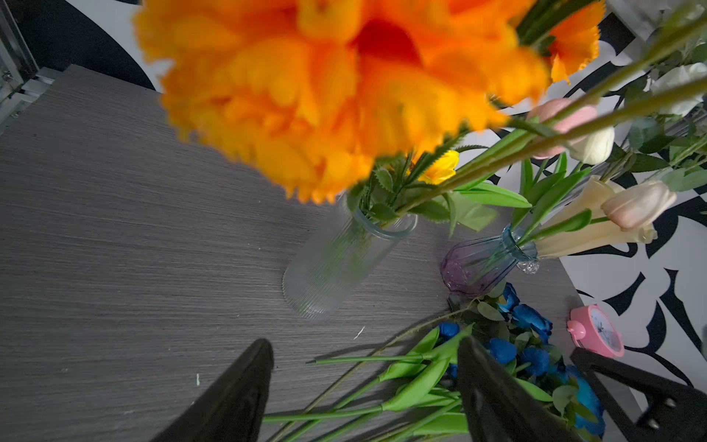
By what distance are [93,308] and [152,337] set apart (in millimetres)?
59

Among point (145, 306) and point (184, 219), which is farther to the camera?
point (184, 219)

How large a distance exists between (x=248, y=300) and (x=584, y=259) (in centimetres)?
89.0

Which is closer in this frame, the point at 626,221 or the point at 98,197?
the point at 626,221

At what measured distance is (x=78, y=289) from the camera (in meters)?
0.237

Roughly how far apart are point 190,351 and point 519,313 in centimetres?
48.6

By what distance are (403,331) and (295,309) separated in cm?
16.9

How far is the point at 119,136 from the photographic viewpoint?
332mm

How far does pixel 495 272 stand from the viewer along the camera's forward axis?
0.395 meters

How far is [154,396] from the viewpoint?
22.3 cm

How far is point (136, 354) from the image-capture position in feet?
0.761

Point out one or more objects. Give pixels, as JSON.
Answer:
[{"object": "clear ribbed vase", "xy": [328, 267]}]

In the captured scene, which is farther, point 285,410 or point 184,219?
point 184,219

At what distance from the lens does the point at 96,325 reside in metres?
0.230

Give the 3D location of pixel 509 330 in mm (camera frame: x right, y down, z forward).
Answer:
(264, 196, 437)

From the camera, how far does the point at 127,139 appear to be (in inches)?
13.16

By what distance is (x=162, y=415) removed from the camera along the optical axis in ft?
0.721

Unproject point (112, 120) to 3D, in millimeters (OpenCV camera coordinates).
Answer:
(-341, -119, 339)
